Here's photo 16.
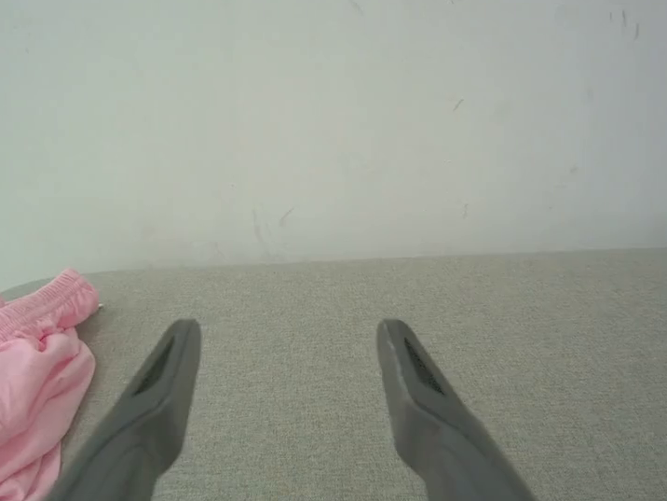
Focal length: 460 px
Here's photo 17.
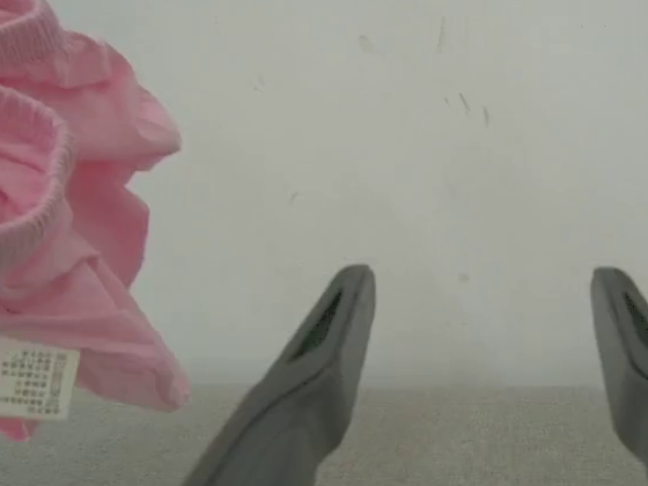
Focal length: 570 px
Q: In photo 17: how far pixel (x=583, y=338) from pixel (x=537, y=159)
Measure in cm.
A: approximately 18.0 cm
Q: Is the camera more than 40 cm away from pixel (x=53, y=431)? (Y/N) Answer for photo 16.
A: N
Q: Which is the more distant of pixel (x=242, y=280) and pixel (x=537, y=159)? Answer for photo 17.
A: pixel (x=242, y=280)
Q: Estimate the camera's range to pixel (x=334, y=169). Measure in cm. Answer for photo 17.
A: approximately 51.9 cm
